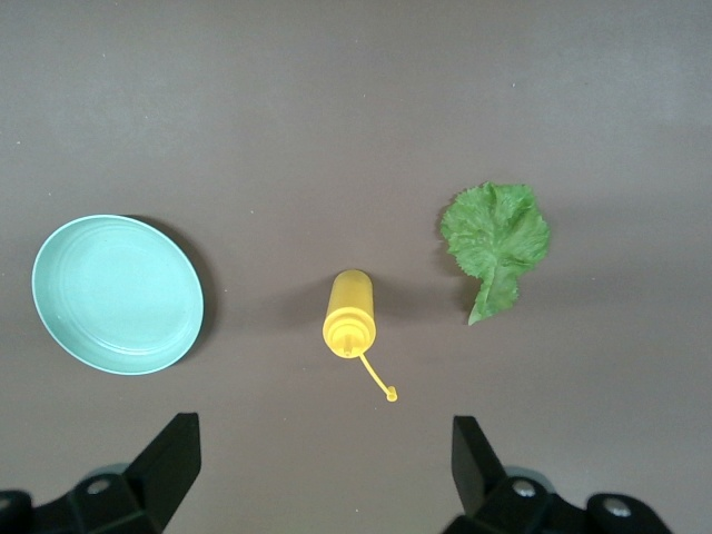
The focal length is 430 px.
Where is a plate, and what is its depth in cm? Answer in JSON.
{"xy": [117, 292], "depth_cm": 51.6}
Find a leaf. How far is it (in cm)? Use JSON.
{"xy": [493, 227], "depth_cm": 48.6}
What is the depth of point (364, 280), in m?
0.481
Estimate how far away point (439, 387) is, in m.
0.553
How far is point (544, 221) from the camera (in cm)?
49.1
